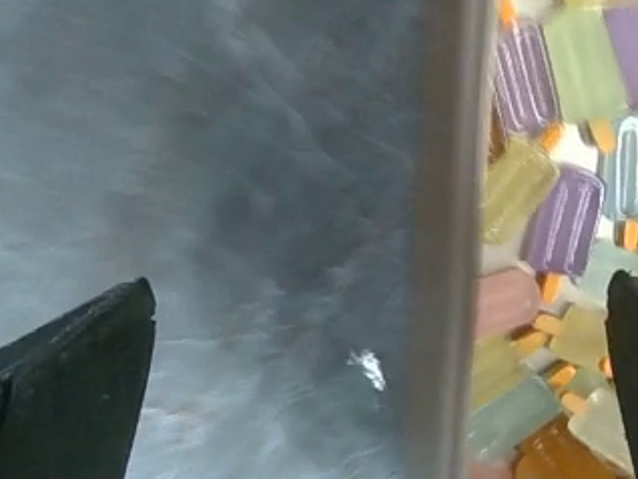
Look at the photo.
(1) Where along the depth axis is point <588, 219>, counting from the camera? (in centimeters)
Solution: About 19.6 centimeters.
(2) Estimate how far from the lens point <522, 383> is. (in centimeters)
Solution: 20.7 centimeters from the camera.
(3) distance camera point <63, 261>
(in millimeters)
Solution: I'd say 199 millimeters.
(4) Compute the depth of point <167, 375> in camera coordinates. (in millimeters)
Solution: Maybe 209 millimeters.
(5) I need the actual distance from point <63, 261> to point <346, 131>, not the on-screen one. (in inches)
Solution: Just about 3.0 inches.
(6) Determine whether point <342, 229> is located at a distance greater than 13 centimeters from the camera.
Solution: Yes.
